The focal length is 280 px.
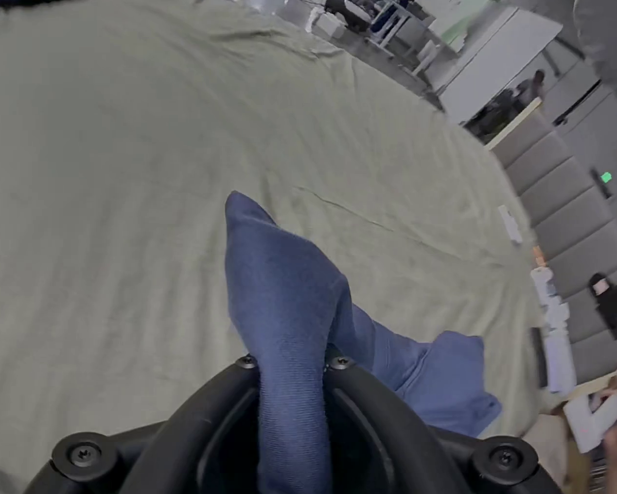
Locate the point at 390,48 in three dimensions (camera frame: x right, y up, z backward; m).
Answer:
(1.331, 3.089, -3.495)

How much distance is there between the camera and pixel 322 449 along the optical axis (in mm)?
77

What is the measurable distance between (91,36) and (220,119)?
34.7 centimetres

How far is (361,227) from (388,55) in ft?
13.108

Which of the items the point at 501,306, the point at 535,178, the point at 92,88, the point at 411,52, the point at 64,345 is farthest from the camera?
the point at 411,52

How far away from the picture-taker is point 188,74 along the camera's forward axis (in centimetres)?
36.6

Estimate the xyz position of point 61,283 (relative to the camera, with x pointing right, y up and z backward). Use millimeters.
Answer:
(-211, -36, -173)

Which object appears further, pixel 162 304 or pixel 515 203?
pixel 515 203

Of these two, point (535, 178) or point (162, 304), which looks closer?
point (162, 304)

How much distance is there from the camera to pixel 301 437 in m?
0.077

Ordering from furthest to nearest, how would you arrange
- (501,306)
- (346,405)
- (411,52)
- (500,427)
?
1. (411,52)
2. (501,306)
3. (500,427)
4. (346,405)

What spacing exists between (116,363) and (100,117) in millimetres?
288

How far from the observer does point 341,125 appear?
50.3 centimetres

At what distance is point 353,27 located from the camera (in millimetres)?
2983

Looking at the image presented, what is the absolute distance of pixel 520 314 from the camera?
54.6 cm

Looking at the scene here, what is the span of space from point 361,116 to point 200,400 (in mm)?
617

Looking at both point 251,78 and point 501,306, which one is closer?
point 251,78

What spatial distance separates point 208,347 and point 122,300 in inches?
3.34

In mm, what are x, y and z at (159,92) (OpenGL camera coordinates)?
(-216, 222, -320)

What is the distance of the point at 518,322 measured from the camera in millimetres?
522

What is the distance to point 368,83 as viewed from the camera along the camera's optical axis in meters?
0.717

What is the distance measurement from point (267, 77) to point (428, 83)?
3.926 m

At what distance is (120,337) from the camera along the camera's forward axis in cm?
18.6
